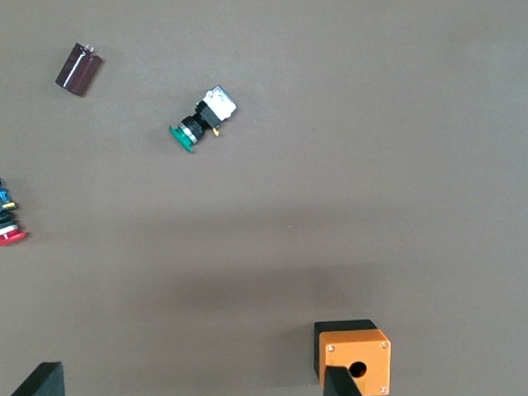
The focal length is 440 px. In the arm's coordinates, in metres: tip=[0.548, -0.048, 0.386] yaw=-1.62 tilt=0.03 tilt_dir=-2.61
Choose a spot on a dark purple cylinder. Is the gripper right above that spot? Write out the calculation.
Dark purple cylinder: at (78, 72)
Going straight down, the gripper lands at: (210, 219)
Error right in the image ≈ -0.144 m
Error up in the image ≈ 0.173 m
Image right, in the arm's axes = (cos(yaw), sin(yaw)) = (cos(-1.62), sin(-1.62)) = (-0.049, -0.999)
Image up, in the arm's axes = (-sin(yaw), cos(yaw)) = (0.999, -0.049)
Move = error right · image right + error up · image up = -0.144 · (-0.049, -0.999) + 0.173 · (0.999, -0.049) = (0.180, 0.135) m
New position = tip + move = (0.548, -0.048) + (0.180, 0.135) = (0.728, 0.087) m
Distance to move = √(0.180² + 0.135²) = 0.225 m
Lined up (within 0.02 m)? 0.225 ≥ 0.02, so no
